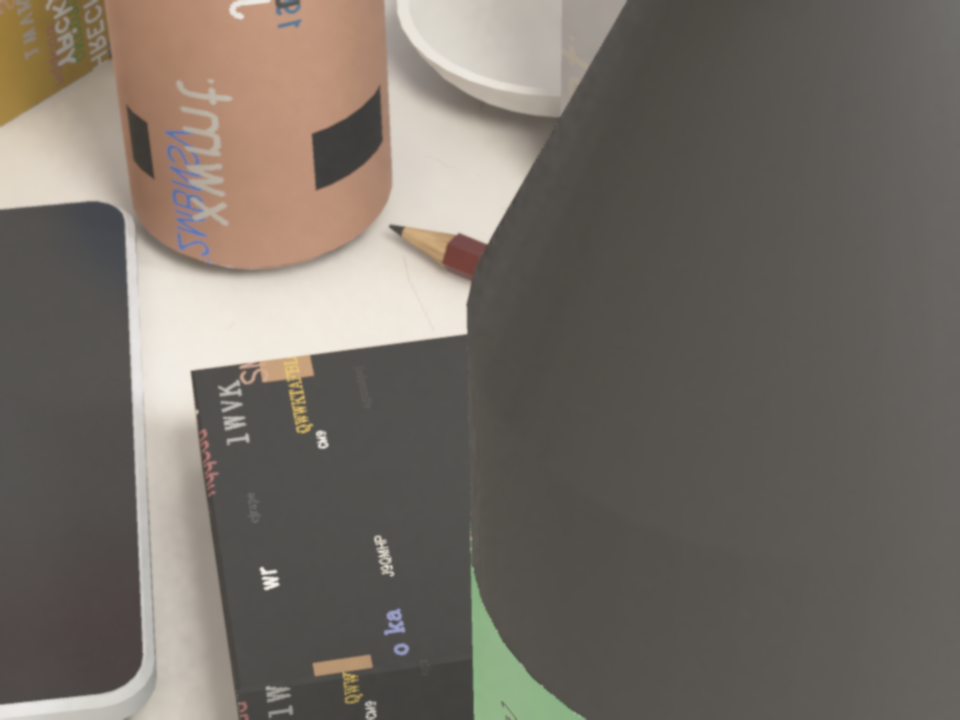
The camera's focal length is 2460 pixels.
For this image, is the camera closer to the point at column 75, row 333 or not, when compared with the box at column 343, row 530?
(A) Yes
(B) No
(B)
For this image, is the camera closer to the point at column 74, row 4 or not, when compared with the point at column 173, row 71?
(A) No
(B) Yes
(A)
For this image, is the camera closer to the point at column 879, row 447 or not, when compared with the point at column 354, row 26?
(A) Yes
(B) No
(A)
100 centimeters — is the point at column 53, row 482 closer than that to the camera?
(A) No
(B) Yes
(B)
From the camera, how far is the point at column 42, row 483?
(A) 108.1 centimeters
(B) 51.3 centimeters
(B)
